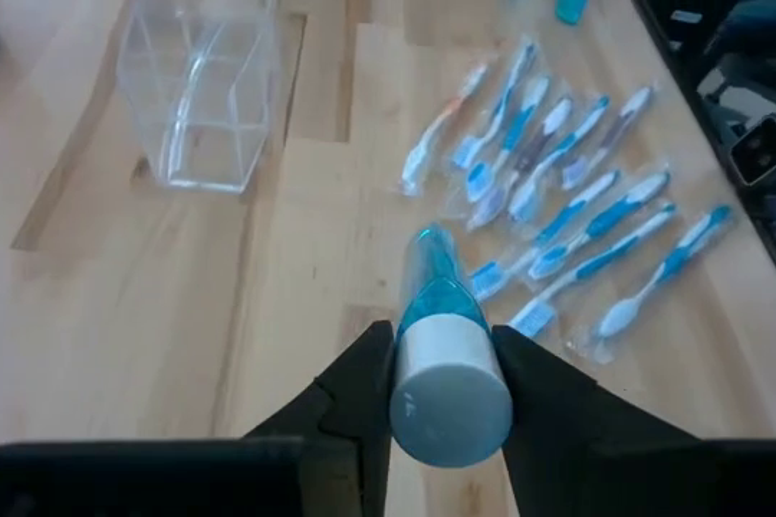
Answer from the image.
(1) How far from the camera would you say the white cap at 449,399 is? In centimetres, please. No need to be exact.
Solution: 8 cm.
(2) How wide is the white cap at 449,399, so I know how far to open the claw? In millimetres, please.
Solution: 20 mm.
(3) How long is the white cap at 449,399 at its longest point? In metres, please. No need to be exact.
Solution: 0.03 m.
